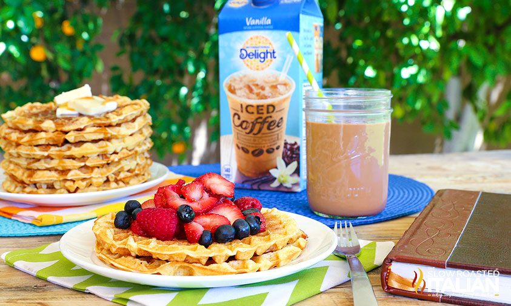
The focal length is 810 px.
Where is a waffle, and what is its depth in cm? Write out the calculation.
Pixel: (197, 252)
Edge pixels: (101, 244), (301, 235)
Span in pixels = √((301 - 101)² + (244 - 235)²) = 200 px
Actual span ≈ 15.5 cm
Distance from the camera = focal length · actual span / span in pixels = 810 · 15.5 / 200 = 62.8 cm
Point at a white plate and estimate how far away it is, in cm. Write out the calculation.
Pixel: (88, 258)
Edge pixels: (68, 258), (333, 249)
Span in pixels = √((333 - 68)² + (258 - 249)²) = 265 px
Actual span ≈ 20.6 cm
Distance from the camera = focal length · actual span / span in pixels = 810 · 20.6 / 265 = 63.0 cm
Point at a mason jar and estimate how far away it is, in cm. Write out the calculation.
Pixel: (347, 151)
Edge pixels: (346, 217), (348, 88)
Span in pixels = √((348 - 346)² + (217 - 88)²) = 129 px
Actual span ≈ 12.8 cm
Distance from the camera = focal length · actual span / span in pixels = 810 · 12.8 / 129 = 80.4 cm
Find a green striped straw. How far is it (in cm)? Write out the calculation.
Pixel: (305, 67)
Edge pixels: (287, 32), (328, 108)
Span in pixels = √((328 - 287)² + (108 - 32)²) = 86 px
Actual span ≈ 8.9 cm
Distance from the camera = focal length · actual span / span in pixels = 810 · 8.9 / 86 = 83.8 cm
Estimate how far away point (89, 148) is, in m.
0.83
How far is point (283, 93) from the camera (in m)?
0.92
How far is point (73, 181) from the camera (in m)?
0.84
